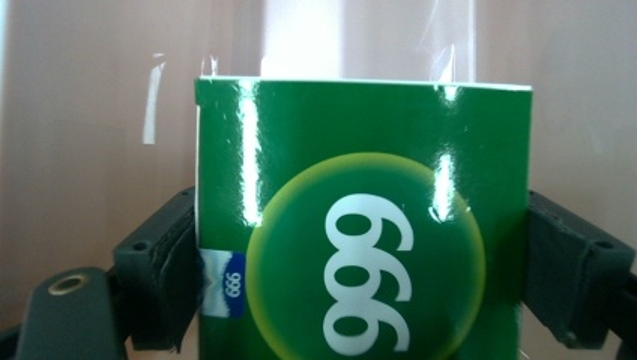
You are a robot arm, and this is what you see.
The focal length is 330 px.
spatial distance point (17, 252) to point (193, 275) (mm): 191
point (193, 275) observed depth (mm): 76
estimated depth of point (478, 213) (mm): 75
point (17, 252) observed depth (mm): 193
